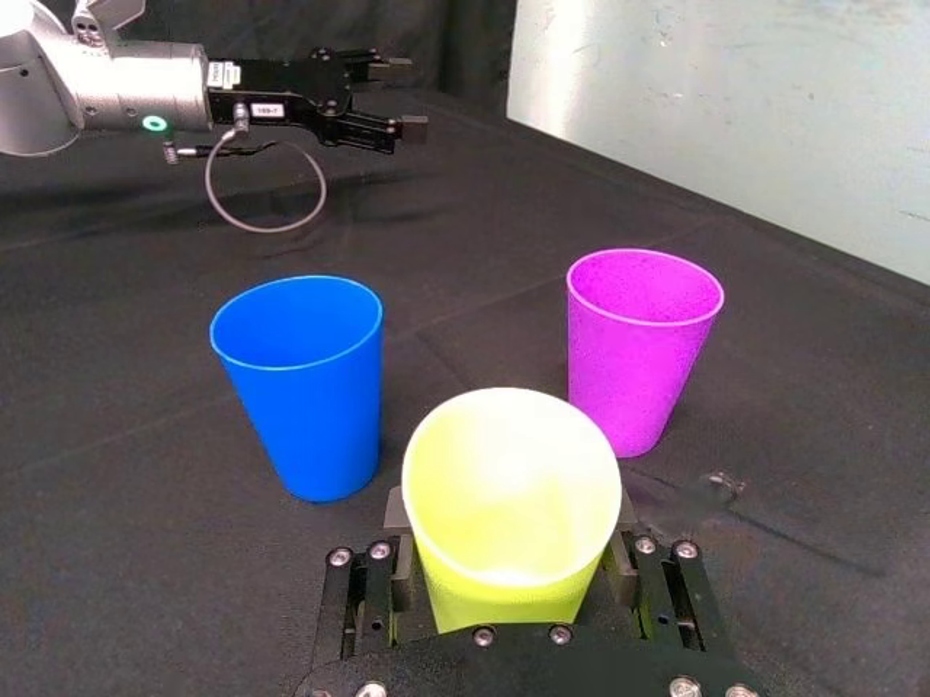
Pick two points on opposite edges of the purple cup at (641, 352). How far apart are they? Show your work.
Real size: about 5.4 cm
Edge pixels: (569, 318), (688, 375)
Size in the image = sqrt((688 - 569)^2 + (375 - 318)^2) = 132 px
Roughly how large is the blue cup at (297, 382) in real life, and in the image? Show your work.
Real size: about 9.2 cm
Edge pixels: (297, 278), (297, 495)
Size in the image = 495 - 278 = 217 px
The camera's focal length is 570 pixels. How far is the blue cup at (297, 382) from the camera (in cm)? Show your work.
Depth = focal length * real size / size in the image = 570 * 9.2 / 217 = 24.2 cm
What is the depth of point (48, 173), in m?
0.568
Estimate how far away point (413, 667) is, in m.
0.116
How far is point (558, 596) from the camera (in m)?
0.148
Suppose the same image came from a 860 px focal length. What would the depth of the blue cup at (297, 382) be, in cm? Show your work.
Depth = focal length * real size / size in the image = 860 * 9.2 / 217 = 36.5 cm
